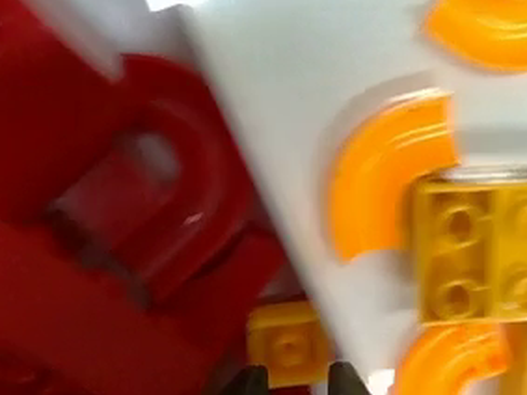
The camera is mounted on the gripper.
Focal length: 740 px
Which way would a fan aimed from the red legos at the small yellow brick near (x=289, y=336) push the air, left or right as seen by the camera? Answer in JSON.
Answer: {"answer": "right"}
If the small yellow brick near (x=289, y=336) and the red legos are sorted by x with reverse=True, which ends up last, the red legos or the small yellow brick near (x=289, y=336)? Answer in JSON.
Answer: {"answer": "the red legos"}
